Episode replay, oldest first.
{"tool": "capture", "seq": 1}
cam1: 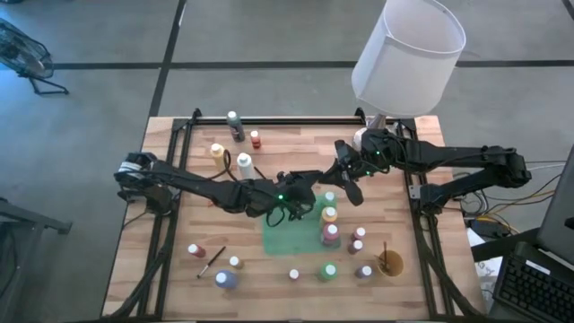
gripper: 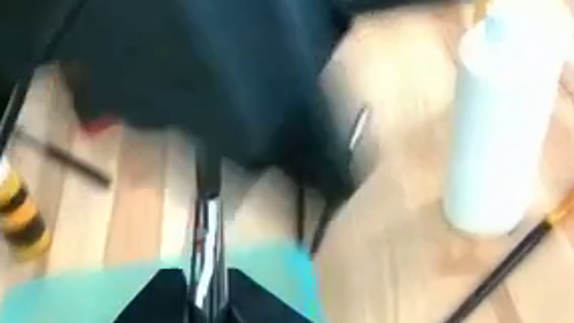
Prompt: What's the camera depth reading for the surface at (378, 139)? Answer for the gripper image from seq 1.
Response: 0.53 m

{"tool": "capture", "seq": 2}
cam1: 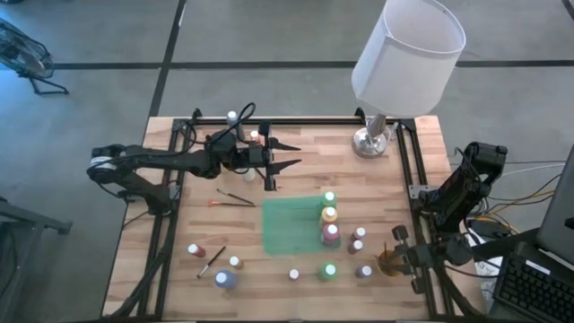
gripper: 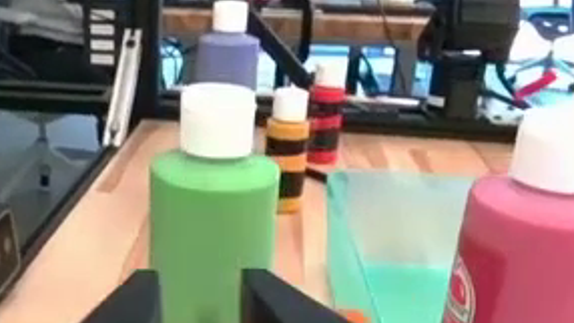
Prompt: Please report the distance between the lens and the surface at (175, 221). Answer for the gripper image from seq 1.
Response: 0.49 m

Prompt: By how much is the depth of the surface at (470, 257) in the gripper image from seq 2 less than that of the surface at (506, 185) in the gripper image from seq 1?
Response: 0.18 m

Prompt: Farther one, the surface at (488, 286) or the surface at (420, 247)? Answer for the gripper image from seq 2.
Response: The surface at (420, 247)

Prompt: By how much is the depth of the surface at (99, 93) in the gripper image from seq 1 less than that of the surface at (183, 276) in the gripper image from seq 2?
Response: 0.16 m

